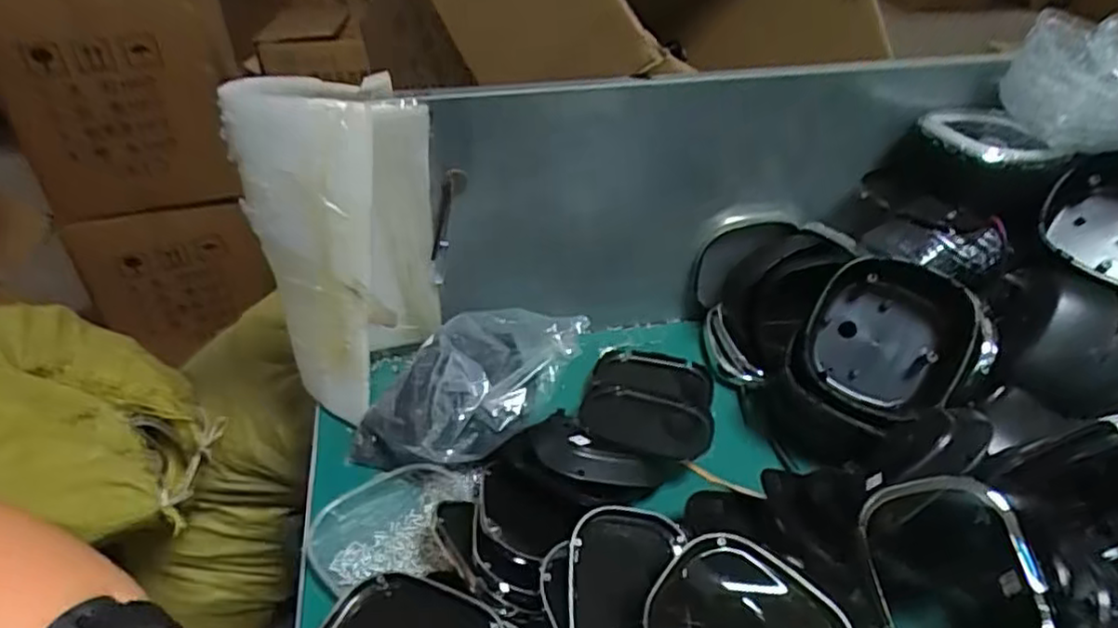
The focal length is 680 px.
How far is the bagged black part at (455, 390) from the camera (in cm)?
70.0
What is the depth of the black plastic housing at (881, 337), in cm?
68.4
